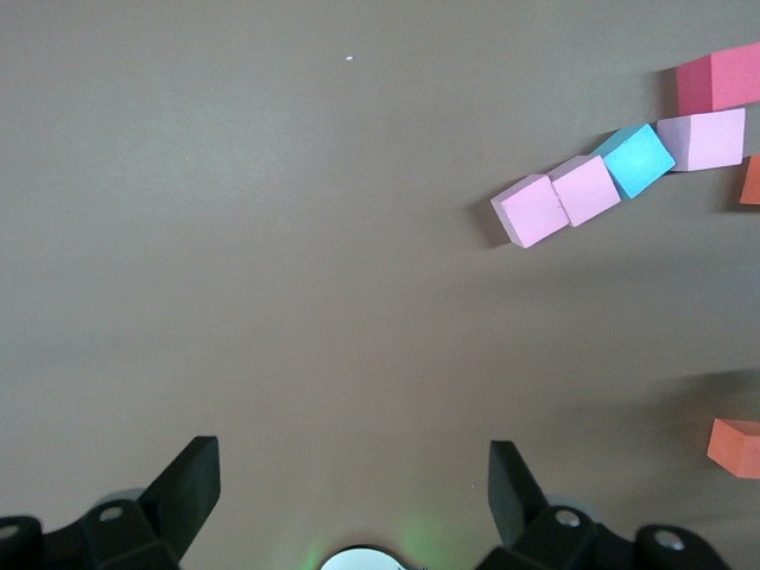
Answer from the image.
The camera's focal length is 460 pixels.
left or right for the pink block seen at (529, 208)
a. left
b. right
b
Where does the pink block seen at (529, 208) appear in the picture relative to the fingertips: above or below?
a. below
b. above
b
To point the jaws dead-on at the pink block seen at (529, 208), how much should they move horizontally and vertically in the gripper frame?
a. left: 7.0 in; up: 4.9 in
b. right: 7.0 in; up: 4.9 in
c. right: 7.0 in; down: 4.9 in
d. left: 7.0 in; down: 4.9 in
b
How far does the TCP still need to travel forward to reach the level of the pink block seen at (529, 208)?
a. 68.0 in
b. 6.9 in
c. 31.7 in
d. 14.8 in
d
